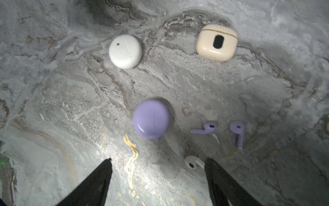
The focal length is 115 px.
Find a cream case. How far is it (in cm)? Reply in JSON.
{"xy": [217, 42], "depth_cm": 15.5}
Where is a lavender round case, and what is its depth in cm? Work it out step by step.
Location: (151, 118)
Edge pixels: (137, 132), (165, 105)
Apparent size = sqrt((165 - 137)**2 + (132 - 105)**2) = 39 px
Actual size ~ 4.9 cm
Depth = focal length * actual size / apparent size = 115 * 4.9 / 39 = 14.4 cm
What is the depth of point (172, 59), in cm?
18.0
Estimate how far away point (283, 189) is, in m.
0.142
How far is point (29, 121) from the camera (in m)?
0.181
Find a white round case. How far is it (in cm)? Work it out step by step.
Location: (125, 51)
Edge pixels: (108, 51), (141, 51)
Apparent size = 141 - 108 = 33 px
Actual size ~ 4.9 cm
Depth = focal length * actual size / apparent size = 115 * 4.9 / 33 = 17.1 cm
